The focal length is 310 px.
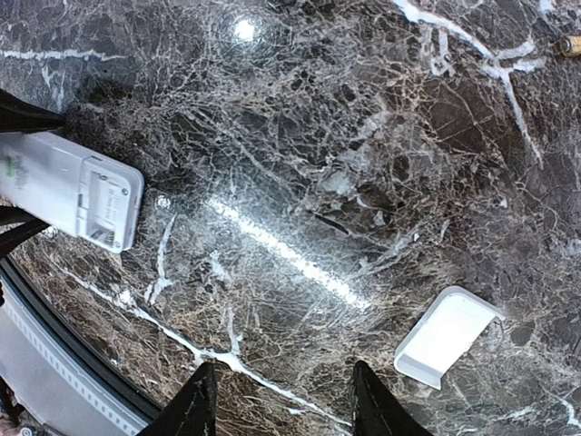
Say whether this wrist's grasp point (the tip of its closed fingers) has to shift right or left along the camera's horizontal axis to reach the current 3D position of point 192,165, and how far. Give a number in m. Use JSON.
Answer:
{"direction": "left", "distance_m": 0.046}

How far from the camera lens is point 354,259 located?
0.14m

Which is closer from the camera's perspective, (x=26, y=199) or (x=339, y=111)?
(x=339, y=111)

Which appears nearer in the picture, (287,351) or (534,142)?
(534,142)

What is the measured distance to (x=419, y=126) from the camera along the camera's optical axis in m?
0.12

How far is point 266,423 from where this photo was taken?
0.653 ft

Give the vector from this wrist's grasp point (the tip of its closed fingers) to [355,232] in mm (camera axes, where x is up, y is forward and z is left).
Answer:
(45, 46, -33)

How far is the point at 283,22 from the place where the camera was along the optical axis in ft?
0.39

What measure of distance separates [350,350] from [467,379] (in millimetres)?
77

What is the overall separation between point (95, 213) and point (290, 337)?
13.4 cm

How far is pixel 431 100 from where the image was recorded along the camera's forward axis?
0.11 m

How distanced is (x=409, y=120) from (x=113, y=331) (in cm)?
25.3

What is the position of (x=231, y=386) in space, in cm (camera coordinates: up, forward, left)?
(-11.7, 19.5, 3.5)

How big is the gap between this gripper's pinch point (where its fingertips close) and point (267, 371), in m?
0.10

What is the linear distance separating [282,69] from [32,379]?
56.7 cm

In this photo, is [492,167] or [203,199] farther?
[203,199]

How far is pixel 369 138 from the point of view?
0.414ft

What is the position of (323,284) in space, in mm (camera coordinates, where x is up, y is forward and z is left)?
(-33, 152, -21)

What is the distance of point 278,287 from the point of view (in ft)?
0.52

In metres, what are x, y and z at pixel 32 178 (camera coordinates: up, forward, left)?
(0.025, 0.149, 0.155)

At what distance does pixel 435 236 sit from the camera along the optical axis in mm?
130

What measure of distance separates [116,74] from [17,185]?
0.320 feet

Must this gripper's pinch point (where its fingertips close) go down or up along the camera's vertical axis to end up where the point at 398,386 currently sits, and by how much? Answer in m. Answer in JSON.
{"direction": "down", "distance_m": 0.048}

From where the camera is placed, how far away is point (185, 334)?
7.50 inches

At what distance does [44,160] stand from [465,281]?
24.0cm
